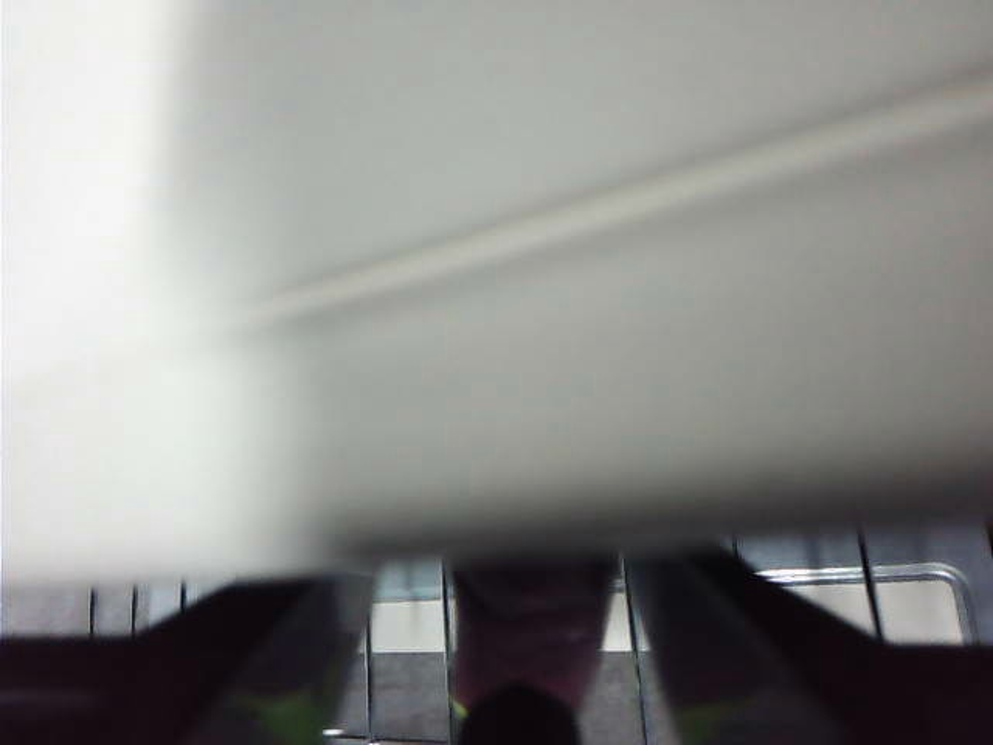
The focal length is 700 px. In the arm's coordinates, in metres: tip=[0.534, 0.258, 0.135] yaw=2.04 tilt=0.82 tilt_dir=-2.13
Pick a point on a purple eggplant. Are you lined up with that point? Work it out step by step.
Purple eggplant: pixel (528, 643)
Where the gripper would land if lowered vertically: (508, 505)
Gap right in the picture ≈ 0.024 m
Gap up in the picture ≈ -0.021 m
Picture right, in the arm's axes = (cos(yaw), sin(yaw)) = (cos(2.04), sin(2.04)) = (-0.452, 0.892)
Picture up, in the arm's axes = (-sin(yaw), cos(yaw)) = (-0.892, -0.452)
Move = gap right · picture right + gap up · picture up = 0.024 · (-0.452, 0.892) + (-0.021) · (-0.892, -0.452) = (0.008, 0.031) m
Target = tip + move = (0.534, 0.258) + (0.008, 0.031) = (0.542, 0.289) m
Length of the move = √(0.008² + 0.031²) = 0.032 m
Lined up (within 0.02 m)? 0.032 ≥ 0.02, so no
